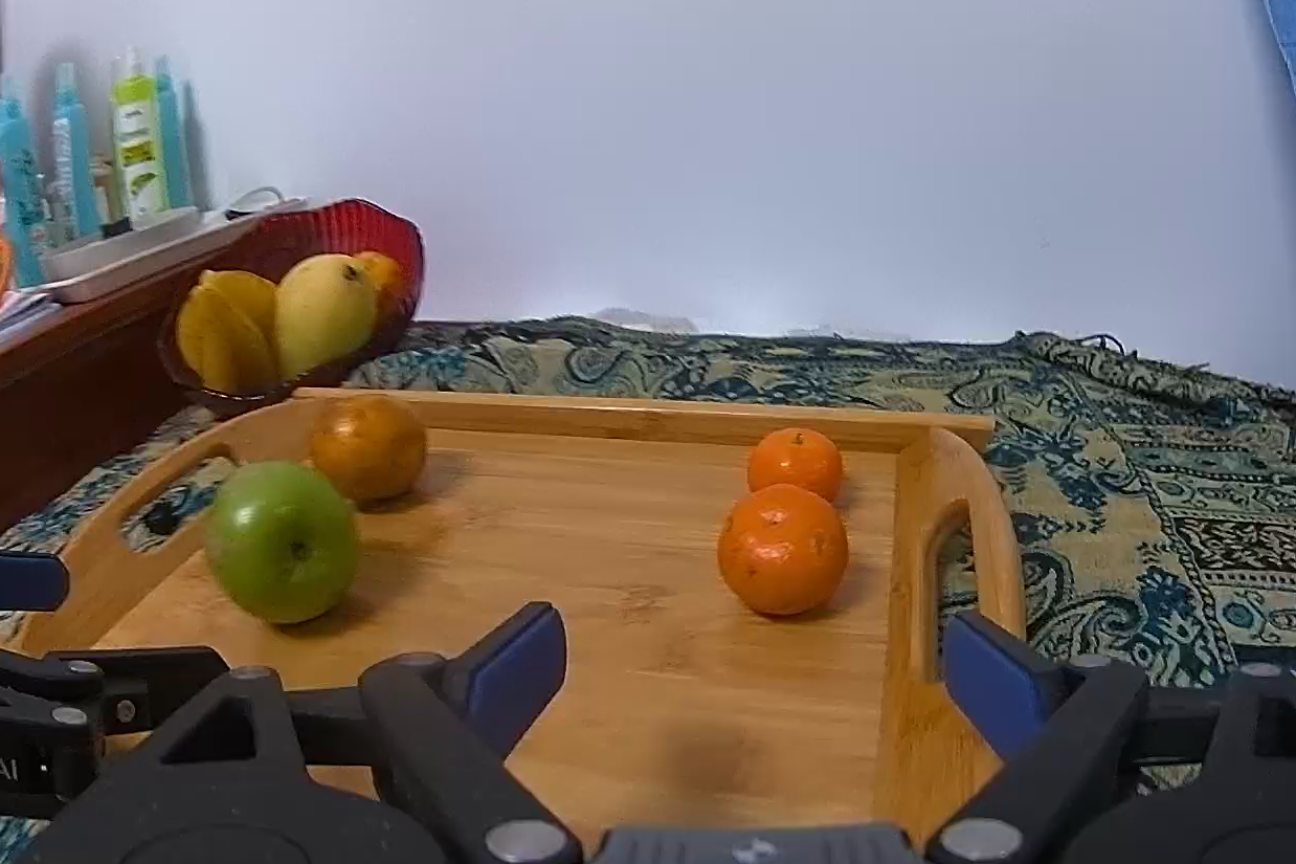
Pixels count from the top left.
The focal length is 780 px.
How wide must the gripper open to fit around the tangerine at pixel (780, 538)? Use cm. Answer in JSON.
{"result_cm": 4.1}
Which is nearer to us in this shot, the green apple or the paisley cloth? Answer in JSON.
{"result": "green apple"}
